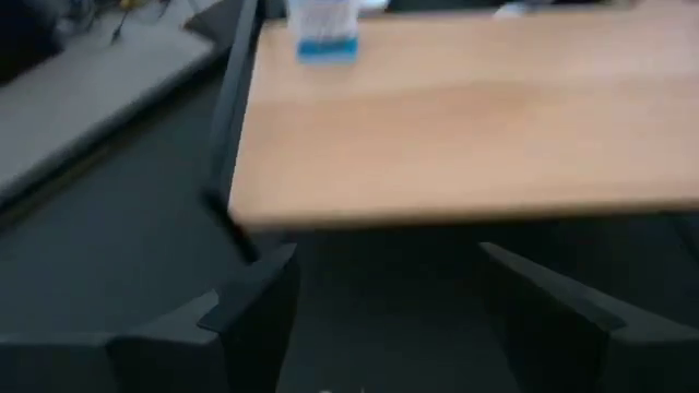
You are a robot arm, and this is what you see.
farther from lens, the point at 605,245 or the point at 51,165 = point at 51,165
farther from lens, the point at 71,245 or the point at 605,131 = point at 71,245
farther from lens, the point at 629,87 or the point at 654,271 = point at 654,271
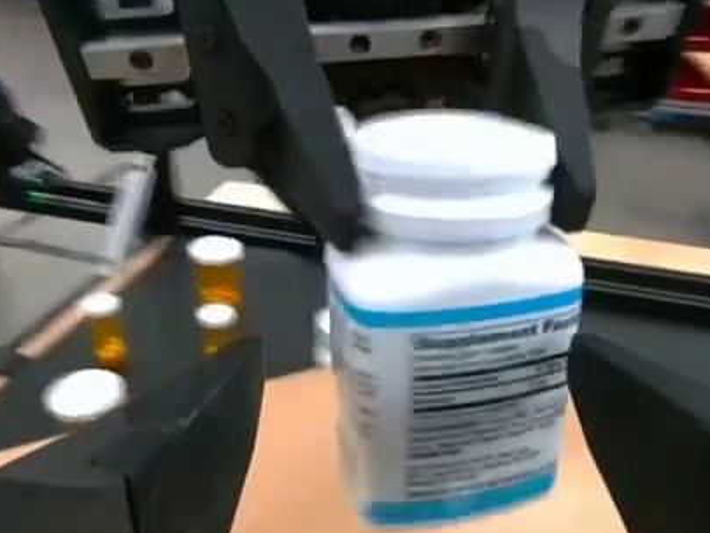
farther from lens, the point at 447,467 or the point at 218,519 = point at 447,467
farther from lens, the point at 177,356 or the point at 62,177 = point at 62,177
farther from lens, the point at 568,463 or the point at 234,93 = point at 568,463
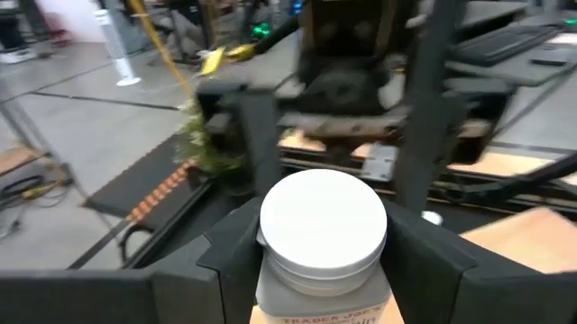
farther from lens, the point at 301,164 or the point at 396,253 = point at 301,164
farther from lens, the point at 14,117 or the point at 518,255 = point at 14,117
farther from lens, the point at 428,127 or the point at 56,253 = point at 56,253
